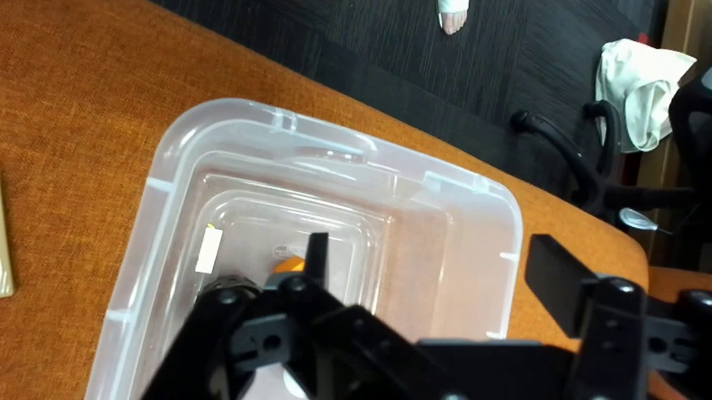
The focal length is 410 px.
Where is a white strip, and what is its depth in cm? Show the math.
Pixel: (209, 251)
Endpoints: (203, 272), (214, 228)
Apparent size = √((214 − 203)² + (272 − 228)²) = 45 px
True size ≈ 3.8 cm
Depth = focal length × true size ÷ apparent size = 410 × 3.8 ÷ 45 = 34.6 cm
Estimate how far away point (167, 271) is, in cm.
32.5
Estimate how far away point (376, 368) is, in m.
0.08
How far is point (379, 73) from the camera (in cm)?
109.1
